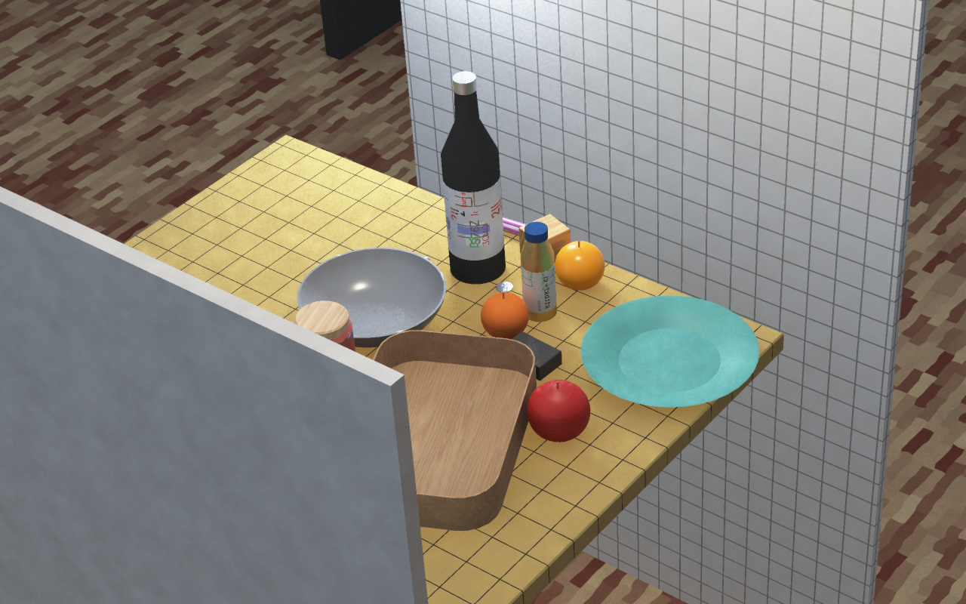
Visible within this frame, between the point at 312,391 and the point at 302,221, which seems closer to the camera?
the point at 312,391

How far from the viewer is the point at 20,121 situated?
4.879 metres

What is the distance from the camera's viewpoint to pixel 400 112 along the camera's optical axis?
4.809 meters

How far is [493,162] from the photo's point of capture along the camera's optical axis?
2.546m

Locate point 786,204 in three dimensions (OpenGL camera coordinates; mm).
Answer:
(437, 139, -2816)

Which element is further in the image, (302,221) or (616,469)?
(302,221)

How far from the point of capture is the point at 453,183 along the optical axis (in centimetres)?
255.5

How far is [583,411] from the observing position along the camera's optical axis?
2350 millimetres

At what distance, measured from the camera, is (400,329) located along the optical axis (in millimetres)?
2570

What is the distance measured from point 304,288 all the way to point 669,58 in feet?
2.110

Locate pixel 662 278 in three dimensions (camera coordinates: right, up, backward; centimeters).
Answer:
(28.0, 3.6, -306.1)

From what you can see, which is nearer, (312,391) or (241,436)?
(312,391)

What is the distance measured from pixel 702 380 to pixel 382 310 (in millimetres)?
446

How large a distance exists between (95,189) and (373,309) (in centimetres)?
216.7

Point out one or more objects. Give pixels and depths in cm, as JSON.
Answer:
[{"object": "bin", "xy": [462, 420], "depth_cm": 242.1}, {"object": "bowl", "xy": [378, 291], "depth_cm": 263.5}]

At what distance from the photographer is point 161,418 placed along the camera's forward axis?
6.939 feet

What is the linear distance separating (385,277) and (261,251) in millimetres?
206

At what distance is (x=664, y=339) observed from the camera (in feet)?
8.278
